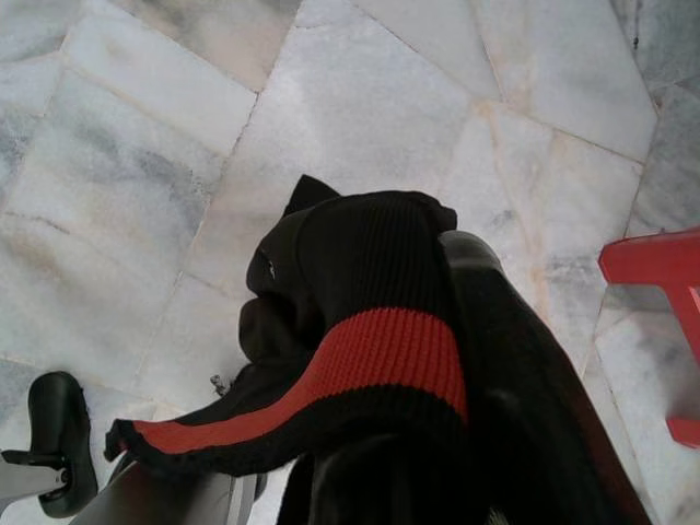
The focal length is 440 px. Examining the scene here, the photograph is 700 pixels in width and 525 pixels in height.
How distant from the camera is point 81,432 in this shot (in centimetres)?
59.5

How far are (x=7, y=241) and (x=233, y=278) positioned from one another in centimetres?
32.0

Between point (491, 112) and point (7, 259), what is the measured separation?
76.0 cm

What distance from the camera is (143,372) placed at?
2.064 feet

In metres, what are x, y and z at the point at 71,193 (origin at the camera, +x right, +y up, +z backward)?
(-0.405, 0.095, -0.636)

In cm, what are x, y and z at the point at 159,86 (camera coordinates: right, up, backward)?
(-28.8, 25.8, -66.0)

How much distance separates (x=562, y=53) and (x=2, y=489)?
0.999 m

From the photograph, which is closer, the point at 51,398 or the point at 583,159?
the point at 51,398

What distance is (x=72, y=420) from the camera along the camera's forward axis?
1.933ft

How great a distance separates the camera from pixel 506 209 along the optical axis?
0.712 m

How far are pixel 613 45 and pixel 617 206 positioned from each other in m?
0.280

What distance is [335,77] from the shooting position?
27.24 inches

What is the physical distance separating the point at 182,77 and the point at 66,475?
57.5 centimetres

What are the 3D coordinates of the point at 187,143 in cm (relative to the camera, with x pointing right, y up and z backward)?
(-24.4, 17.1, -65.7)

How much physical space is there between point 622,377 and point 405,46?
0.646 metres

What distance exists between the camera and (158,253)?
64.1cm

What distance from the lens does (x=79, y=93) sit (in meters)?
0.648

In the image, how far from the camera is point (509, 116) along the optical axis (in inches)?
28.40

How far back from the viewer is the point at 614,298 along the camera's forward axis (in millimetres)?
728

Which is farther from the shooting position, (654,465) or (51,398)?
(654,465)
